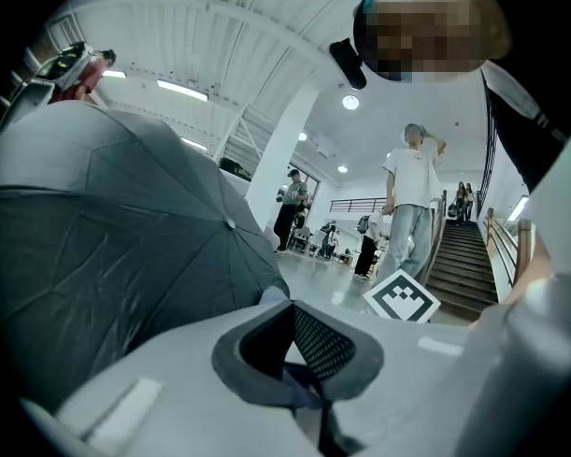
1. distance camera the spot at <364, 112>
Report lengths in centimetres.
332.8 centimetres
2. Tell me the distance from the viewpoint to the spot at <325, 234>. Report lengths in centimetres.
422.3 centimetres
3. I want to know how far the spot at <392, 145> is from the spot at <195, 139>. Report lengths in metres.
7.012 metres
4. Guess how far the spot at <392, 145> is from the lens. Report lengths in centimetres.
403.7 centimetres
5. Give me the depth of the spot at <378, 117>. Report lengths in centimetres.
326.5 centimetres
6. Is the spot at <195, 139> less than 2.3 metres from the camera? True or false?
false
